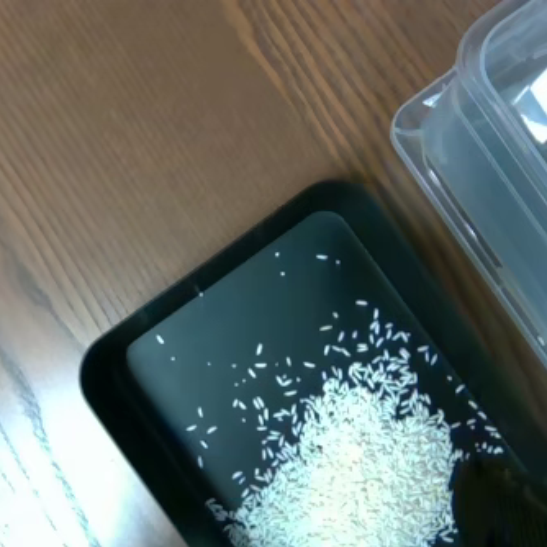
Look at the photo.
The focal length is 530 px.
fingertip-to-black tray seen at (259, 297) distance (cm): 23.1
